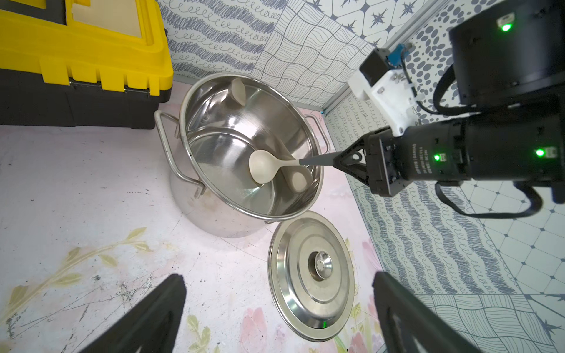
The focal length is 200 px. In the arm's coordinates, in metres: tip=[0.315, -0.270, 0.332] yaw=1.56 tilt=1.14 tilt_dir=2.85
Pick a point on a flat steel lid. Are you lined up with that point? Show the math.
Flat steel lid: pixel (312, 275)
Going straight down, the gripper lands at: (178, 305)
Offset right in the image ≈ 0.270 m
Offset up in the image ≈ 0.057 m
Image right, in the arm's axes = (cos(yaw), sin(yaw)) = (cos(1.56), sin(1.56)) = (0.011, 1.000)
Image up, in the arm's axes = (-sin(yaw), cos(yaw)) = (-1.000, 0.011)
Move = offset right * image right + offset up * image up = 0.270 * (0.011, 1.000) + 0.057 * (-1.000, 0.011) = (-0.054, 0.271) m
Goal = tip + move = (0.315, -0.270) + (-0.054, 0.271) = (0.261, 0.001) m
Distance to move = sqrt((-0.054)^2 + 0.271^2) = 0.276 m
Lined up (within 0.02 m)? 0.276 >= 0.02, so no
